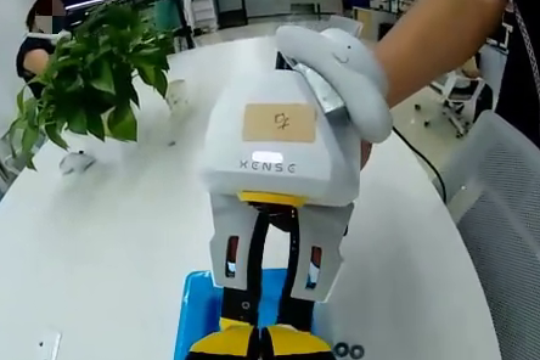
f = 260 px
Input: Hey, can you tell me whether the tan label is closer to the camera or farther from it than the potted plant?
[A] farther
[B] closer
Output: [B] closer
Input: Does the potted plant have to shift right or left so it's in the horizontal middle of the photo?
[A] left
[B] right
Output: [B] right
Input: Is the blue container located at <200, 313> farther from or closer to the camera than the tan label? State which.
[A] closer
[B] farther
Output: [B] farther
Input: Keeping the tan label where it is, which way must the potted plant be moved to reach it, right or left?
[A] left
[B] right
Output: [B] right
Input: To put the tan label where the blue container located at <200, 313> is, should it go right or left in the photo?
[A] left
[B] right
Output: [A] left
